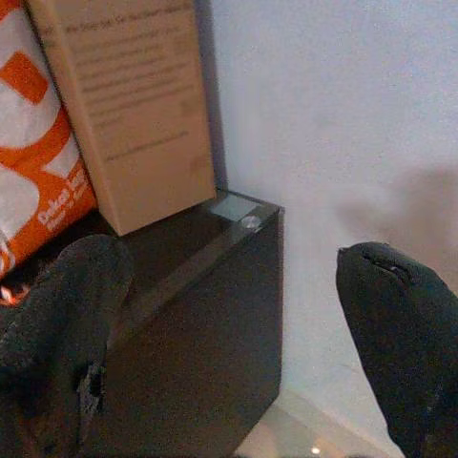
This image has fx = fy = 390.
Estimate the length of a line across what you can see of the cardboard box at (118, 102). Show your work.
Physical span ≈ 17.8 cm
Edges: (71, 119), (201, 73)
Span in pixels = sqrt((201 - 71)^2 + (119 - 73)^2) = 138 px
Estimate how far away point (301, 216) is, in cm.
59.4
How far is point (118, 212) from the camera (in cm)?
54.2
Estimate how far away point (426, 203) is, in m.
0.458
